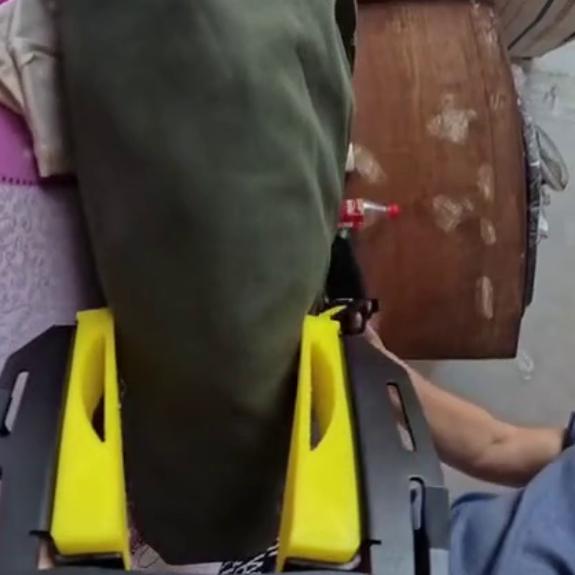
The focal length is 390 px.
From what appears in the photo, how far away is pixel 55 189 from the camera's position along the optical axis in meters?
0.222

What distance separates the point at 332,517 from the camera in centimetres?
6.7

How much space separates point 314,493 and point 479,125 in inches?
43.89

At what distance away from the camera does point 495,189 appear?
99.0cm

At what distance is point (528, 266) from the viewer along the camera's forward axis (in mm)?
1031

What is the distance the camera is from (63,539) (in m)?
0.050

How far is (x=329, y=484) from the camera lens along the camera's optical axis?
0.239ft

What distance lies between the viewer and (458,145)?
987 mm

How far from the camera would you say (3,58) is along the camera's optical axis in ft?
0.524

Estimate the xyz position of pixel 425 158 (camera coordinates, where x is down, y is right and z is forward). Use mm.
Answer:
(-356, 396, 1043)

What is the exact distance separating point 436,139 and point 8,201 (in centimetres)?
106.5

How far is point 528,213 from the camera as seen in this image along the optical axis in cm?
97.7

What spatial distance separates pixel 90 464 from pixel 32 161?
0.712 ft

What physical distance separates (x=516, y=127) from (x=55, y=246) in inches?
43.11

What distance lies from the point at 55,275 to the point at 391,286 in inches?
43.20

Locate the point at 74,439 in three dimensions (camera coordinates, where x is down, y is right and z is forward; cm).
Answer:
(3.2, -4.3, 6.8)

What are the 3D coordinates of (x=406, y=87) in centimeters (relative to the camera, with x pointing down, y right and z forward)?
(-54.1, 34.5, 98.1)
